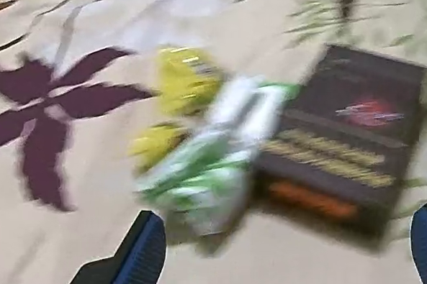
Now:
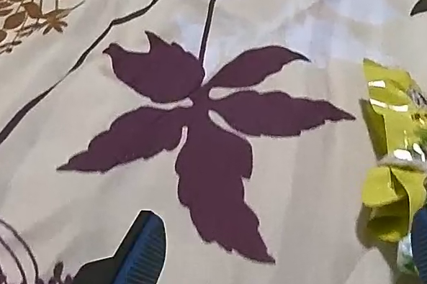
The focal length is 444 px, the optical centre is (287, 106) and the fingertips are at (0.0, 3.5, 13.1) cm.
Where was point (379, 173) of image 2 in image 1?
[143, 133]
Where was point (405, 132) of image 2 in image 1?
[179, 98]
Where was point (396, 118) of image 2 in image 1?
[174, 87]
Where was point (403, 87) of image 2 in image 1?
[189, 61]
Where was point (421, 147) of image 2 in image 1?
[193, 108]
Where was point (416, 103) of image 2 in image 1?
[202, 73]
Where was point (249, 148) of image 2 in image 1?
[70, 129]
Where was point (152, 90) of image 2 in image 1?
[18, 96]
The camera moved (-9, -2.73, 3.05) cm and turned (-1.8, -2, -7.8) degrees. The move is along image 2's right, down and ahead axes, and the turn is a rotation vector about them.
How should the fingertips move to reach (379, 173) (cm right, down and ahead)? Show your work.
Same point in image 1: (143, 133)
Lens distortion: small
Without the rotation = (143, 133) rotated by (1.8, 2, 7.8) degrees = (159, 100)
Shift in x = 159 - 379 = -220 px
Pixels from centre = 159 - 287 = -128 px
Depth = (focal length * move right - pixels from centre * move ahead) / shift = (444 * (-9) - (-128) * 3.05) / (-220) = (-3996 - (-390.4)) / (-220) = -3605.6 / (-220) = 16.4 cm
Right of the camera: about 3.5 cm
Down from the camera: about 2.6 cm
Offset = (right, down, depth) - fingertips = (3.5, 2.6, 16.4) - (0.0, 3.5, 13.1) = (3.5, -0.9, 3.3) cm
Between the fingers? no
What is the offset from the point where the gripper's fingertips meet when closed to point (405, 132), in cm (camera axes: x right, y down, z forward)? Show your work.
Same point in image 1: (179, 98)
Lens distortion: small
Without the rotation = (179, 98) rotated by (1.8, 2, 7.8) degrees = (198, 71)
Shift in x = 198 - 405 = -207 px
Pixels from centre = 198 - 287 = -89 px
Depth = (focal length * move right - pixels from centre * move ahead) / shift = (444 * (-9) - (-89) * 3.05) / (-207) = (-3996 - (-271.45)) / (-207) = -3724.55 / (-207) = 18.0 cm
Right of the camera = (x - centre x) * depth / focal length = (405 - 287) * 18.0 / 444 = 4.8 cm
Down from the camera = (y - centre y) * depth / focal length = (132 - 106) * 18.0 / 444 = 1.1 cm
Offset = (right, down, depth) - fingertips = (4.8, 1.1, 18.0) - (0.0, 3.5, 13.1) = (4.8, -2.4, 4.9) cm
Between the fingers? no
